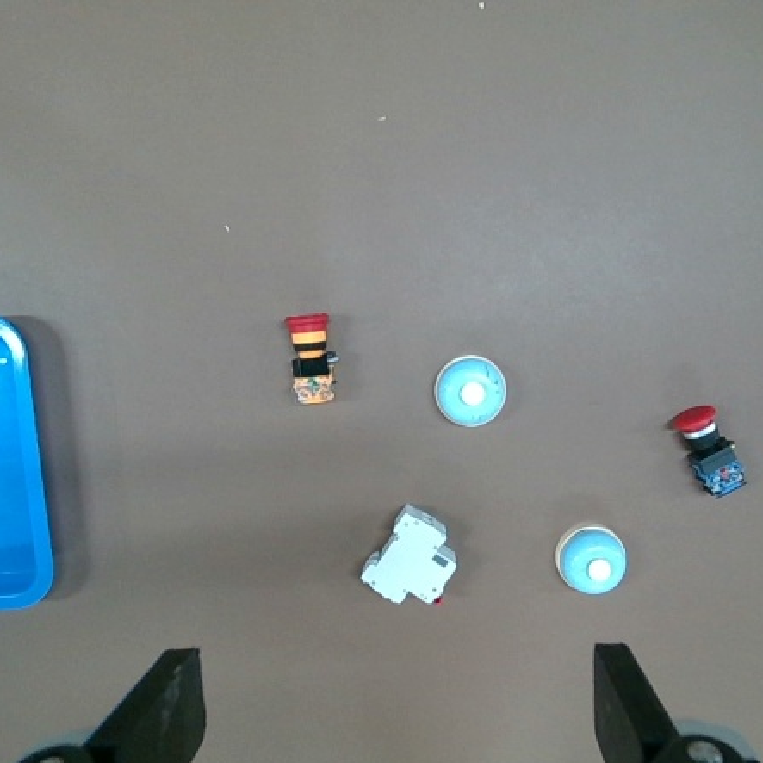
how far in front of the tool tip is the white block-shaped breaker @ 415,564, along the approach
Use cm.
41.9 centimeters
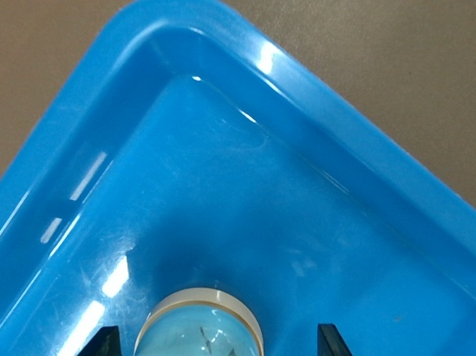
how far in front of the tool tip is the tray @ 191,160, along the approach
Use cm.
1.1 centimeters
